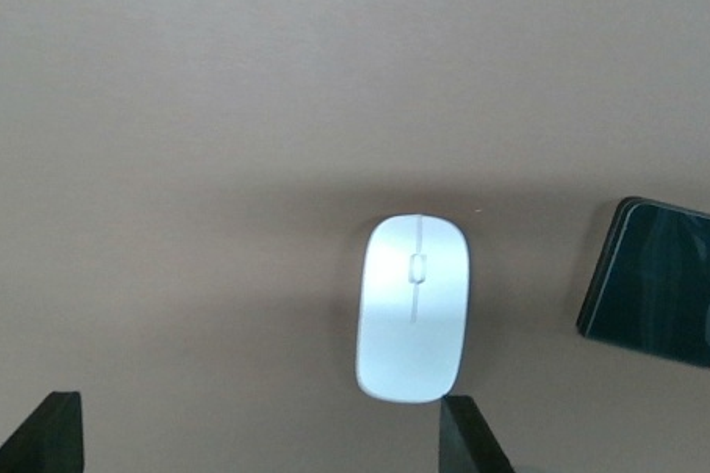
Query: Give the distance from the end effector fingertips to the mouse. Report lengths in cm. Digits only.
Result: 18.6
